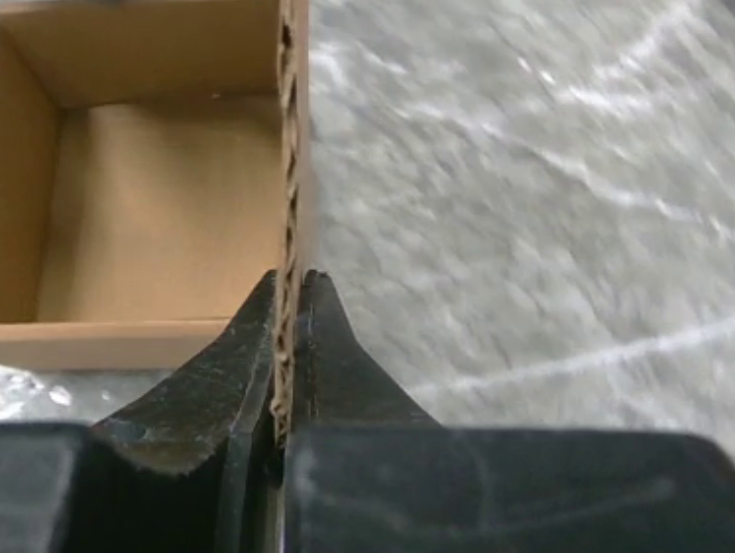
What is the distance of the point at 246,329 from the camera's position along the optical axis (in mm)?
112

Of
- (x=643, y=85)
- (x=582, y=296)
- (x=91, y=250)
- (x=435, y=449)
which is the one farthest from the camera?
(x=643, y=85)

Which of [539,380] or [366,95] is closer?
[539,380]

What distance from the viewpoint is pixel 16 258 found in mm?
259

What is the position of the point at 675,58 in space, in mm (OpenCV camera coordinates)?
(134, -96, 337)

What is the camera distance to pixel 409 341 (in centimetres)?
29.3

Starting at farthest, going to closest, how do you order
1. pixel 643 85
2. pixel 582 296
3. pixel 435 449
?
pixel 643 85 → pixel 582 296 → pixel 435 449

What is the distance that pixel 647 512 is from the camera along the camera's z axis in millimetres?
33

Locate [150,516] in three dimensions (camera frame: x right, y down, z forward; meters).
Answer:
(-0.013, 0.014, 0.046)

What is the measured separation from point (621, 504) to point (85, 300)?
0.875 feet

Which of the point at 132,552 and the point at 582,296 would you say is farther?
the point at 582,296

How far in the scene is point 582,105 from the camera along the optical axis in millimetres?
326

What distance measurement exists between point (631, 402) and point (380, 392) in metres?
0.230

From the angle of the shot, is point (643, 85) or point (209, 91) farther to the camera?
point (643, 85)

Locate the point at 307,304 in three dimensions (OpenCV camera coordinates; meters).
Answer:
(-0.010, 0.004, 0.124)

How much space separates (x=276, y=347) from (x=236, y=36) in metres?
0.183

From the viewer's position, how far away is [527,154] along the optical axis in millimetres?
317

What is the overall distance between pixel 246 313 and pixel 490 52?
0.797 feet

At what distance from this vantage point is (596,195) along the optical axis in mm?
316

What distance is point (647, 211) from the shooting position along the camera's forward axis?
0.317m

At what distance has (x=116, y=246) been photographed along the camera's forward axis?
0.924 feet

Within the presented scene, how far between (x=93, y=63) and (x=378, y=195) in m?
0.118
